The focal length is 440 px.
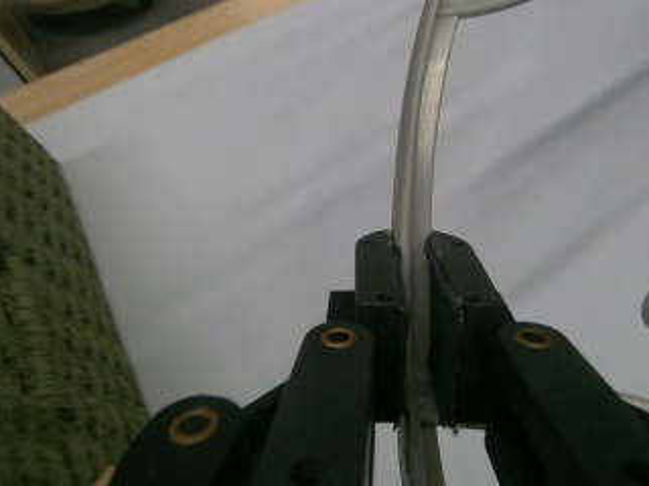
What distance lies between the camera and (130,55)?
423mm

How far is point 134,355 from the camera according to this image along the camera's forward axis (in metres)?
0.247

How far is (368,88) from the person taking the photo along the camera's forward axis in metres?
0.338

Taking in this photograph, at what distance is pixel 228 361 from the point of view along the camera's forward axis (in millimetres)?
237

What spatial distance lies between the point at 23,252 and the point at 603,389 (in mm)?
230

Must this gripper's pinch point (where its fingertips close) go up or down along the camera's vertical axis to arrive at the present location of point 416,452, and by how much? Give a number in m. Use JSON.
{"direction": "down", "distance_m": 0.032}

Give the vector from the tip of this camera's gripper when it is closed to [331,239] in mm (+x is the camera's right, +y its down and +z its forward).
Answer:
(-15, -9, 155)

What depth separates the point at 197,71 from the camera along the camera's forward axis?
1.247 ft

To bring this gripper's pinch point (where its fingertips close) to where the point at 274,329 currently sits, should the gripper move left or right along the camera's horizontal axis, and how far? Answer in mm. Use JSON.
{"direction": "left", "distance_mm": 46}

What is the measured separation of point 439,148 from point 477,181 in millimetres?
37

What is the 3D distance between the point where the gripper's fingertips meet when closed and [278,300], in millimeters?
148

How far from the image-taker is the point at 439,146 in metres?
0.294

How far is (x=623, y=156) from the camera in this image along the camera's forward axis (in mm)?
266

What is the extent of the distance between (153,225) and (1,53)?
1241 mm

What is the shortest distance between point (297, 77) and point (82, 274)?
0.700ft

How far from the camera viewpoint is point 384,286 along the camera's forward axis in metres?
0.083

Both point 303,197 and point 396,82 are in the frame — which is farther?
point 396,82

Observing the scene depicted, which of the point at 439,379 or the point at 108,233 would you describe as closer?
the point at 439,379

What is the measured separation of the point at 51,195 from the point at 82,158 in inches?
2.63

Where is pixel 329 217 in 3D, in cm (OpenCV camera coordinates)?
(0.4, -1.6, 27.7)

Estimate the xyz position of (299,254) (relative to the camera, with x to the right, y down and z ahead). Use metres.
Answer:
(-0.014, 0.007, 0.266)

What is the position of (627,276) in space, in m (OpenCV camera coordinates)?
(0.164, 0.018, 0.223)

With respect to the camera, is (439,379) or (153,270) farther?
(153,270)

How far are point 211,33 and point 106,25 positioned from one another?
4.848ft

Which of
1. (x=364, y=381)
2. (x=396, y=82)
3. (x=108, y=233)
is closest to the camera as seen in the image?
(x=364, y=381)

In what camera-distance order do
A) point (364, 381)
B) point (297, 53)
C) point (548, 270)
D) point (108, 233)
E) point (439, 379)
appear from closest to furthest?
point (364, 381), point (439, 379), point (548, 270), point (108, 233), point (297, 53)

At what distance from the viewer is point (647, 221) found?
238mm
